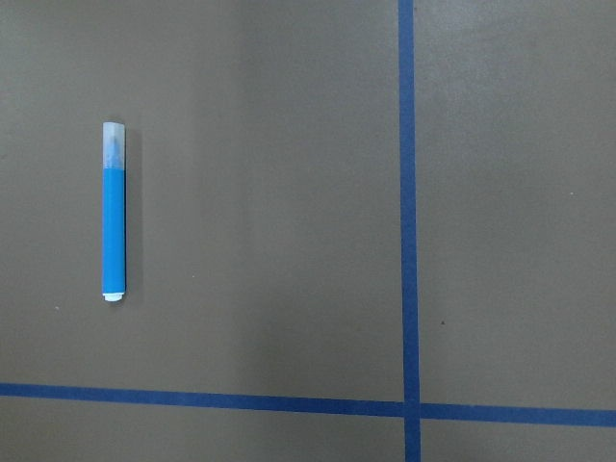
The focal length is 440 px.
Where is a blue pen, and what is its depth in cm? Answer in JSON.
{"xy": [114, 254], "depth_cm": 32.9}
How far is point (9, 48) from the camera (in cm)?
37.1
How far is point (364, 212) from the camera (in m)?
0.31
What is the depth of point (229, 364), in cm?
31.8
